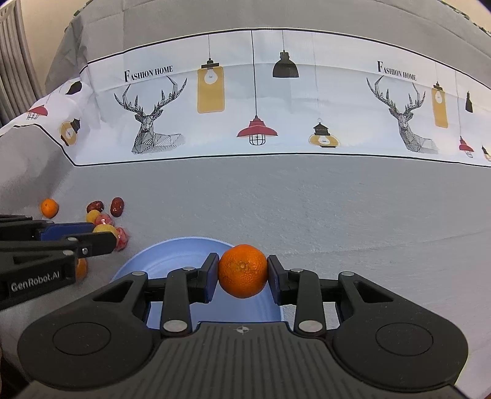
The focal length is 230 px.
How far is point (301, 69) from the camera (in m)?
0.432
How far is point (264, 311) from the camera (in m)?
0.220
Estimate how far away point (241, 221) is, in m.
0.319
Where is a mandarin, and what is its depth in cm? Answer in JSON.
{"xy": [243, 271], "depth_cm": 12.3}
